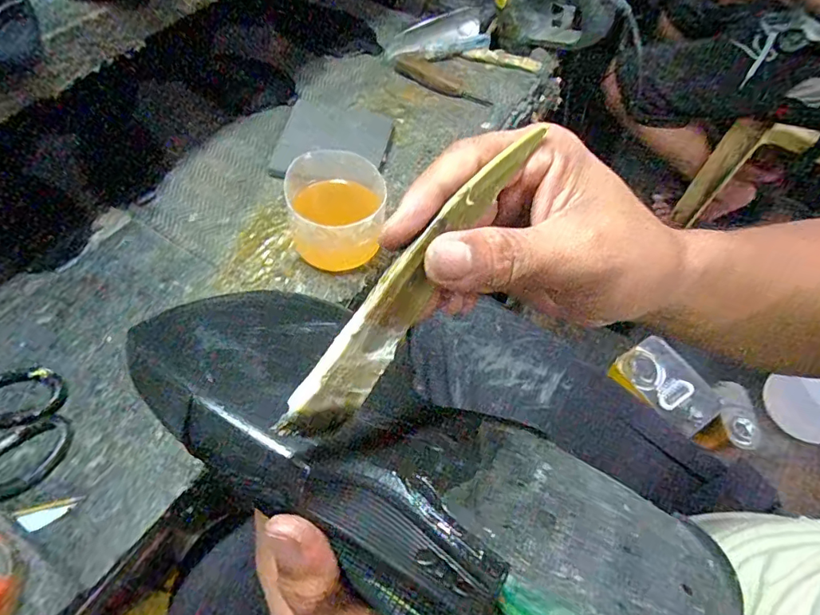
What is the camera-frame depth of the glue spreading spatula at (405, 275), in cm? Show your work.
Edges: (532, 128), (299, 435)
True size across the line of sight ≈ 13.6 cm
Size in pixels = √((532 − 299)² + (435 − 128)²) = 385 px
Focal length ≈ 500 px
Distance from the camera = focal length × true size / size in pixels = 500 × 13.6 / 385 = 17.7 cm
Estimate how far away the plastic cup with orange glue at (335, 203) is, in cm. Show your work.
Edges: (334, 150), (334, 272)
True size across the line of sight ≈ 11.8 cm
Size in pixels = 272 − 150 = 122 px
Distance from the camera = focal length × true size / size in pixels = 500 × 11.8 / 122 = 48.4 cm
